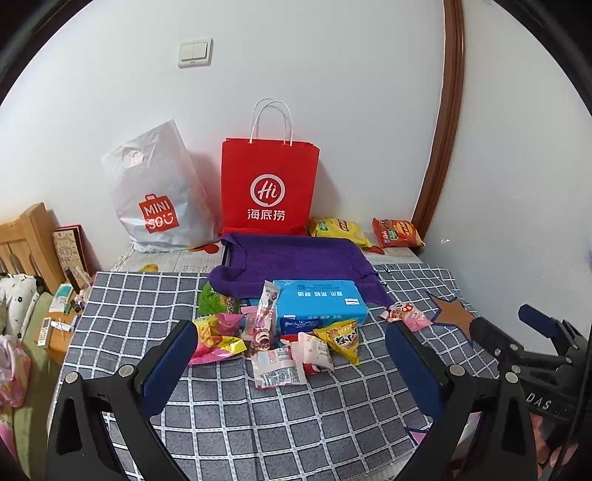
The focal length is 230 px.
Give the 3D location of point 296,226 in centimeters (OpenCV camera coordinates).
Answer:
(1.2, -8.2, 60.1)

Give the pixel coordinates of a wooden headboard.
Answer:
(26, 241)

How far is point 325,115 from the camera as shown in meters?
0.542

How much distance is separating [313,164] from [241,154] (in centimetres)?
17.1

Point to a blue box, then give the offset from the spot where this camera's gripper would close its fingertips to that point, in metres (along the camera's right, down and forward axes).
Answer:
[320,305], offset (0.047, 0.044, 0.231)

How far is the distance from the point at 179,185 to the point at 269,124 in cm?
28.9

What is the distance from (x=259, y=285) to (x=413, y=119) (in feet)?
2.293

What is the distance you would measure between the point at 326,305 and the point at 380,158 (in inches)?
20.97

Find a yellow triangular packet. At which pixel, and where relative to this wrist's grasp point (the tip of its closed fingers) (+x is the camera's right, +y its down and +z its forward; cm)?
(342,339), offset (7.7, 8.8, 19.1)

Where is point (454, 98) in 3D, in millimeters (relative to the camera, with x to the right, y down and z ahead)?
(552, -538, 477)

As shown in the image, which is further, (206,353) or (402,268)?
(402,268)

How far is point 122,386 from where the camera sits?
0.051 m

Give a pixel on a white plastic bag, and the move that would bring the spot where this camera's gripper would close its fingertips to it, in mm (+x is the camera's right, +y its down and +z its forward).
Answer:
[157,192], offset (-302, -180, 305)

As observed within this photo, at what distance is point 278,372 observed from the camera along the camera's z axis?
0.291 m

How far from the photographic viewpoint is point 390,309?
391mm

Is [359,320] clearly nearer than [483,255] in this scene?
Yes

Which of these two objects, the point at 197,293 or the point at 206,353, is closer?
the point at 206,353

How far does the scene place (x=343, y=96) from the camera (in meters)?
0.512

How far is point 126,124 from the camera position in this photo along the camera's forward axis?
16.83 inches

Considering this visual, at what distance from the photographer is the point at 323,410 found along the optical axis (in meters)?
0.257

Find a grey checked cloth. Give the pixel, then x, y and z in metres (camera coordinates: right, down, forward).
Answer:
(259,426), at (-0.041, 0.217, 0.232)

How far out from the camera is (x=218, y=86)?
0.443m

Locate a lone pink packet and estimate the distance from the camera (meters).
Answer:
[407, 315], 0.370 meters
